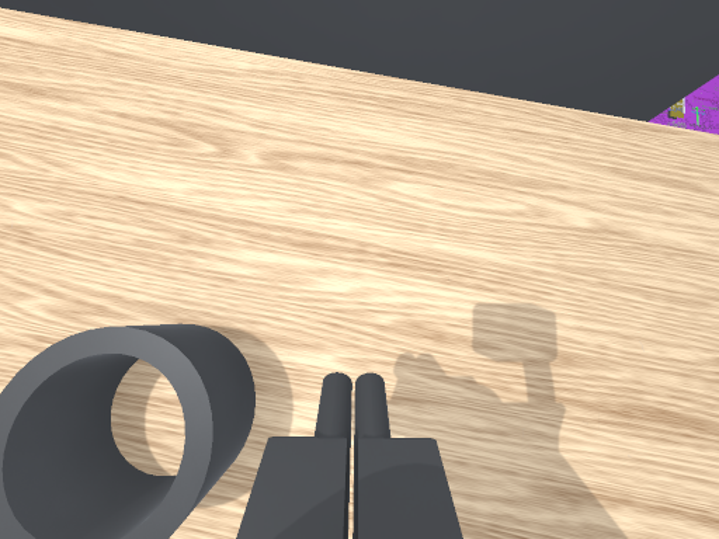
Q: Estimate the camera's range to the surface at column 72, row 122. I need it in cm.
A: 19.1 centimeters.
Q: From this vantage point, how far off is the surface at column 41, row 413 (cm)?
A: 12.0 centimeters.
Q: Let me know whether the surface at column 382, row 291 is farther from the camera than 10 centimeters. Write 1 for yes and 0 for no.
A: 1
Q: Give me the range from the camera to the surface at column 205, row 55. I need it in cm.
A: 20.4 centimeters.
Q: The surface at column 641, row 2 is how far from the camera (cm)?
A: 30.8 centimeters.
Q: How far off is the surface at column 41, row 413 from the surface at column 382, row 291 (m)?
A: 0.182 meters.
